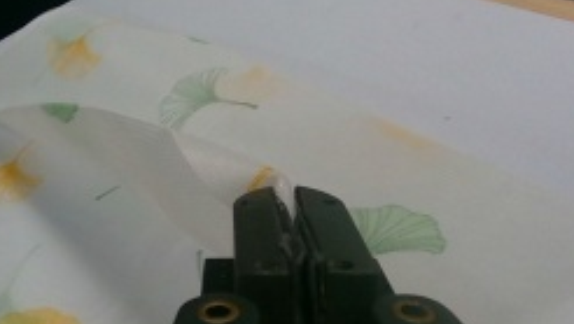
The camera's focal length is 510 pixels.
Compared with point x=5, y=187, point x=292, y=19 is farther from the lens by 103 millimetres.
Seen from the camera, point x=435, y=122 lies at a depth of 312 millimetres.
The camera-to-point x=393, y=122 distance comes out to 315 millimetres.
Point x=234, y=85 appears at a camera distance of 354 millimetres.
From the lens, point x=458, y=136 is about 302 millimetres away.
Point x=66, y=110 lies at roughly 349 millimetres from the camera.
